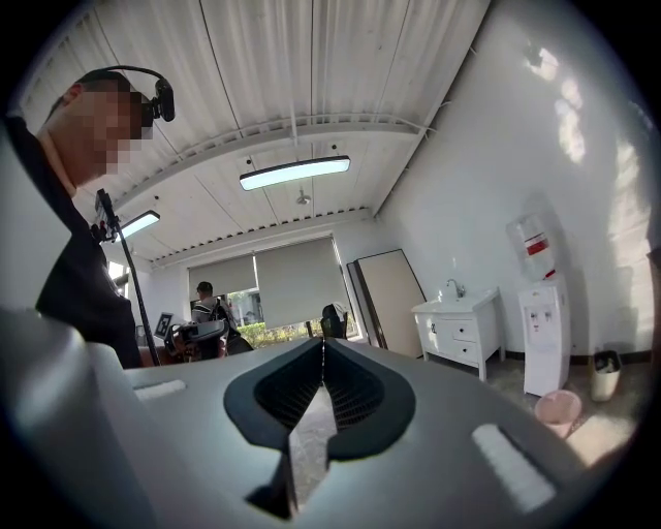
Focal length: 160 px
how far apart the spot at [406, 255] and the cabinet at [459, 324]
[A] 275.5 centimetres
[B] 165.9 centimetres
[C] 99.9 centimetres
B
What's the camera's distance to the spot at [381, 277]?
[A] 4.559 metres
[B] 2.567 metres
B
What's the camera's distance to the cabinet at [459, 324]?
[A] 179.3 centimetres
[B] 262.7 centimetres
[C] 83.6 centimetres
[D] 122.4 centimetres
D
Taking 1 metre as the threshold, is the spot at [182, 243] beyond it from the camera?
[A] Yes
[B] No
A
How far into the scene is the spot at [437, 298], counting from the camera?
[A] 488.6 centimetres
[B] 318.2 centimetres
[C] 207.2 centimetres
C
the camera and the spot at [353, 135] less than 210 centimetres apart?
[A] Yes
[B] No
A
